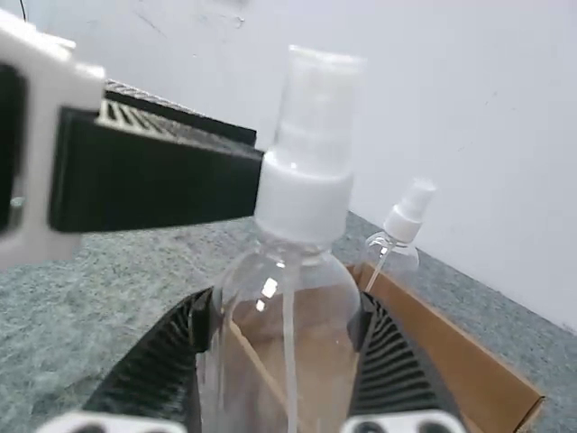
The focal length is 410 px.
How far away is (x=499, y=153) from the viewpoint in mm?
435

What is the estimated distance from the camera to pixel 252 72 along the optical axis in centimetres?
61.8

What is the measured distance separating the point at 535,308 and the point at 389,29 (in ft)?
1.166

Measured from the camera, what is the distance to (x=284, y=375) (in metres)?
0.111

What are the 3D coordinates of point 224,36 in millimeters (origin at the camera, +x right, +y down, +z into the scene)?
(-114, -282, 637)

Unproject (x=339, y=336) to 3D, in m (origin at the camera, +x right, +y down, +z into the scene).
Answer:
(0.012, 0.034, 0.115)

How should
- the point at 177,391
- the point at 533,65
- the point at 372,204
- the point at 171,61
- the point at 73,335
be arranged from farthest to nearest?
the point at 171,61
the point at 372,204
the point at 533,65
the point at 73,335
the point at 177,391

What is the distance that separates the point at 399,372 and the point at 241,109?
1.996ft

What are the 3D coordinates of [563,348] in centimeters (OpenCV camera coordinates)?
(26.1, 12.9, 39.9)

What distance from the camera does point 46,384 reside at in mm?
237

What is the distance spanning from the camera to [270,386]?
0.111 meters

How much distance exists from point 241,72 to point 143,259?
383mm

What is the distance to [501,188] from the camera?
0.442m

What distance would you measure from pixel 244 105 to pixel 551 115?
42.2cm

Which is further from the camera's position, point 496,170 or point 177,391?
point 496,170

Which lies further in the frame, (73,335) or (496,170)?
(496,170)

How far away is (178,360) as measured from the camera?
9.6cm

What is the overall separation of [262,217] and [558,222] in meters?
0.421

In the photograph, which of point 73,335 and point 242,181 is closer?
point 242,181

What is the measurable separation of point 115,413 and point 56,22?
1.116 m

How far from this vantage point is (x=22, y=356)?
0.247m

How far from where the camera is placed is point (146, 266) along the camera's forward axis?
35.0cm

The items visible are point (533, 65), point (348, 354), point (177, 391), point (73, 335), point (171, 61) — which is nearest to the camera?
point (177, 391)
